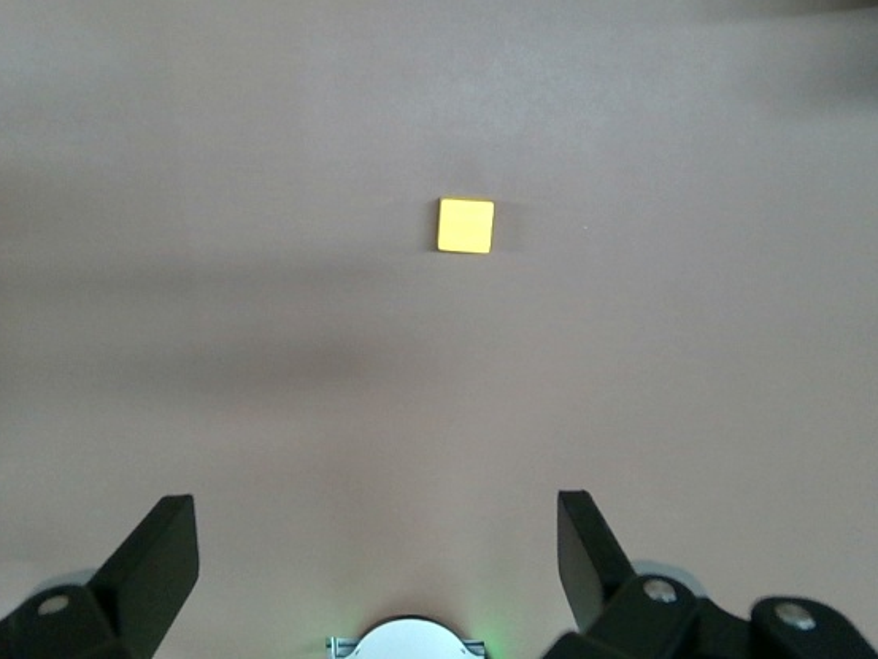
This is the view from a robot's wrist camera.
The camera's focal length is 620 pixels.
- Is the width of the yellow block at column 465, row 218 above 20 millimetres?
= Yes.
